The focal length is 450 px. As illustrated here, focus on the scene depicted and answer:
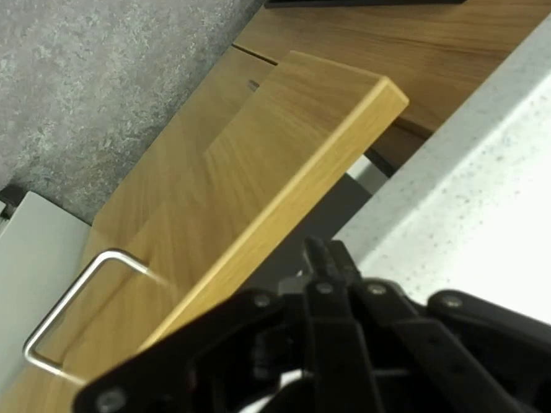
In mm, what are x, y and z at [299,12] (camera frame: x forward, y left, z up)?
(575, -29, 243)

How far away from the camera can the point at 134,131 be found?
1.02 m

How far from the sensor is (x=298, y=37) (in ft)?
1.67

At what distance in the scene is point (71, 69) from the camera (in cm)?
94.1

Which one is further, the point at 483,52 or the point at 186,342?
the point at 483,52

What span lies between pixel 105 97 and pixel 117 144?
0.11 meters

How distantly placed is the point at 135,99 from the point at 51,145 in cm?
22.0

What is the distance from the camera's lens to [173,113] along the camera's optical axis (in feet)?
3.35

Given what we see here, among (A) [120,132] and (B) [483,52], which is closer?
(B) [483,52]

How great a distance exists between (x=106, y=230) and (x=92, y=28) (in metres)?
0.46

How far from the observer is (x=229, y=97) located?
22.86 inches

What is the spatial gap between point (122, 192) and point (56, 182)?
31.4 centimetres

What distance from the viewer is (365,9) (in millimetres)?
413

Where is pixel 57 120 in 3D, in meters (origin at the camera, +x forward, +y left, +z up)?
(0.976, 0.485, 0.192)

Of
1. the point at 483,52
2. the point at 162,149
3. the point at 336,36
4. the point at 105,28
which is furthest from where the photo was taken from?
the point at 105,28

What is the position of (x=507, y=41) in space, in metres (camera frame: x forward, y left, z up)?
(0.248, -0.119, 0.085)

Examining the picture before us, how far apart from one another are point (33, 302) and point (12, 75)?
0.51 m

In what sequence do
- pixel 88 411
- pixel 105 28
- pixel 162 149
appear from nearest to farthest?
pixel 88 411 < pixel 162 149 < pixel 105 28

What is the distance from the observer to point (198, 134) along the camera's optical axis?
0.61m

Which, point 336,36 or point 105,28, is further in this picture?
point 105,28

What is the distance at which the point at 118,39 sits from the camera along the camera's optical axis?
937mm

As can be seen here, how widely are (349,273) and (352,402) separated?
0.216 ft

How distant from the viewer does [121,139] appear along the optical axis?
3.346 ft
